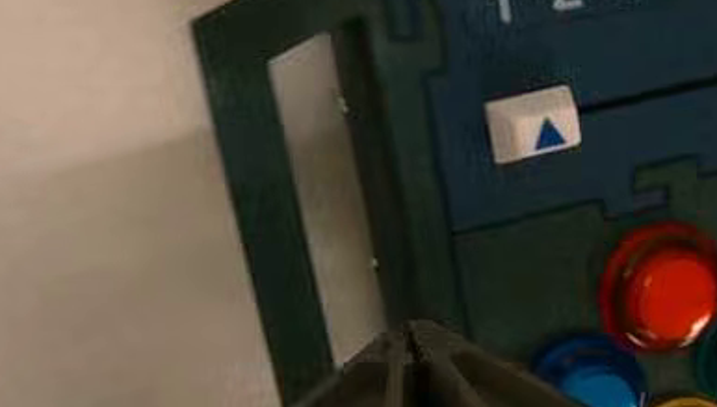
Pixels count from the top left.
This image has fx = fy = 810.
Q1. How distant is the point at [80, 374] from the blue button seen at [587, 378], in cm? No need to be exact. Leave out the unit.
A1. 16

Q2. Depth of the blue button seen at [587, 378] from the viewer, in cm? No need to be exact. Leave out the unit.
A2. 19

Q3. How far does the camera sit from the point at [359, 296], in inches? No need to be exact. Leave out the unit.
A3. 11

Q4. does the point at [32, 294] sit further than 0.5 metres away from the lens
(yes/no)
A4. No

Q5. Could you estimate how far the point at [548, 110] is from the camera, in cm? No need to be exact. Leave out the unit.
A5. 18

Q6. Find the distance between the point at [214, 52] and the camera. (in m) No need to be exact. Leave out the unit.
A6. 0.18

